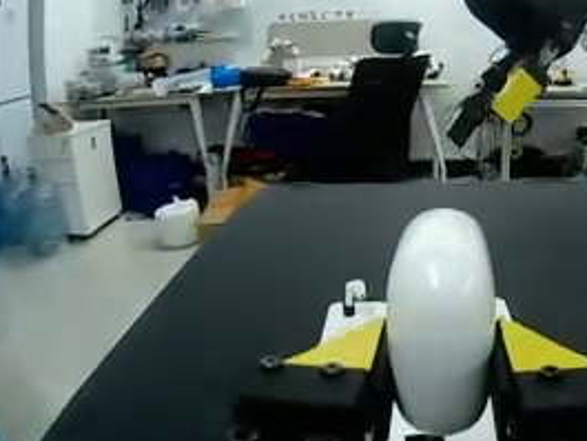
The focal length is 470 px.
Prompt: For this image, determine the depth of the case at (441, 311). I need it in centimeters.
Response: 8.6 cm

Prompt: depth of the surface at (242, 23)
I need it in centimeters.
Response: 314.7 cm

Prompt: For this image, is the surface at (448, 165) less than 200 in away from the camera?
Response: yes

